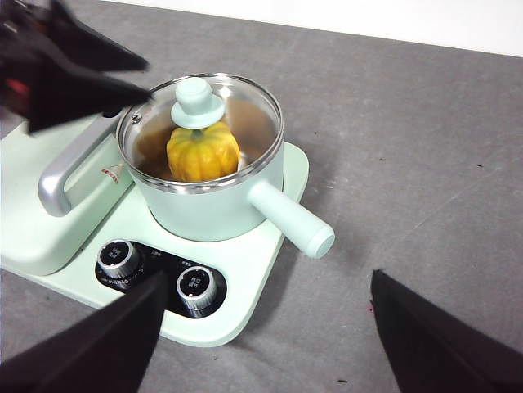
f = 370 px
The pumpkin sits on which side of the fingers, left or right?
Left.

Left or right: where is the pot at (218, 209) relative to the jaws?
Left.

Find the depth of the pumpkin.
15.1 in.

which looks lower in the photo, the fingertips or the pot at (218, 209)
The fingertips.

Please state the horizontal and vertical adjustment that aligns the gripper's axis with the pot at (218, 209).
Left 1.8 in and down 2.4 in.

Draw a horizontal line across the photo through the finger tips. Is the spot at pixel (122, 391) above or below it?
Below.

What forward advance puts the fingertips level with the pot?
7.9 in.

